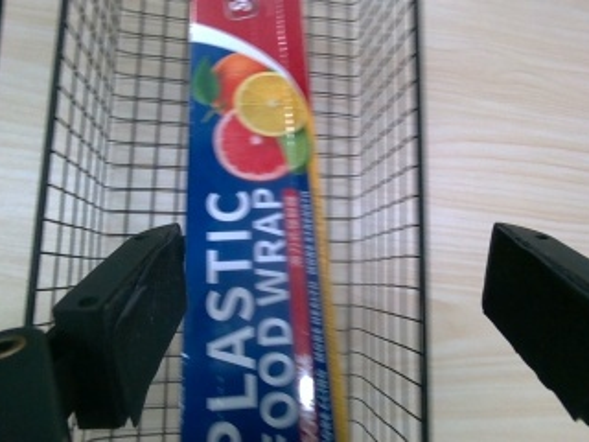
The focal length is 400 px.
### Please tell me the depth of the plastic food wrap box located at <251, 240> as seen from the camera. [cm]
13.4 cm

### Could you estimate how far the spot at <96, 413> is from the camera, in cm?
6.8 cm

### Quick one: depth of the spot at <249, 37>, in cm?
16.7 cm

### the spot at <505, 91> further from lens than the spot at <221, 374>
yes

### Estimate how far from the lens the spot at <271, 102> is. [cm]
15.7 cm

